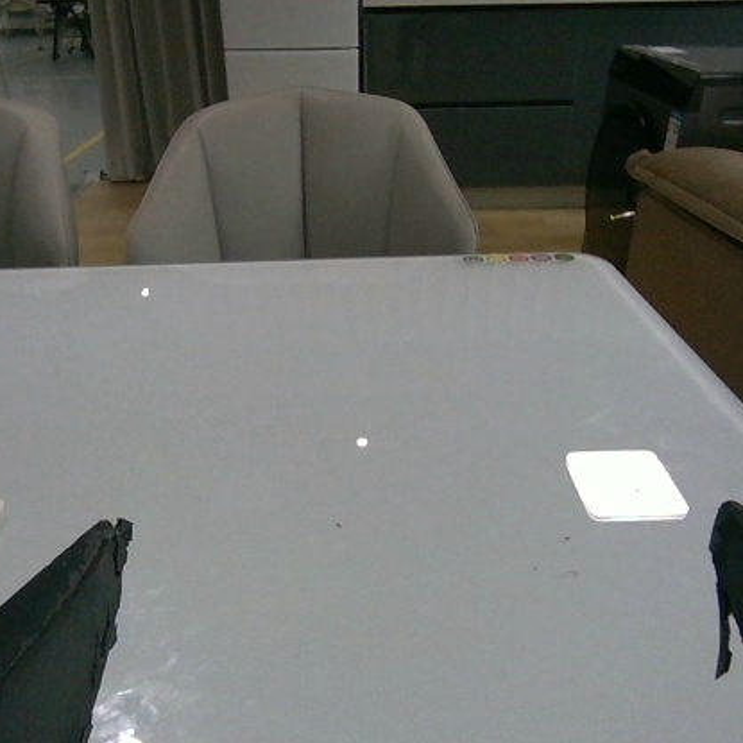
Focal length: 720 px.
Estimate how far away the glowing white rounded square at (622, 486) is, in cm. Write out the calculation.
Real size: about 7.3 cm
Endpoints: (575, 486), (675, 486)
Size in the image = 675 - 575 = 100 px
Depth = focal length * real size / size in the image = 720 * 7.3 / 100 = 52.6 cm
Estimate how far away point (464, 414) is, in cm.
60.5
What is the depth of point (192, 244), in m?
0.960
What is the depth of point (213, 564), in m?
0.454
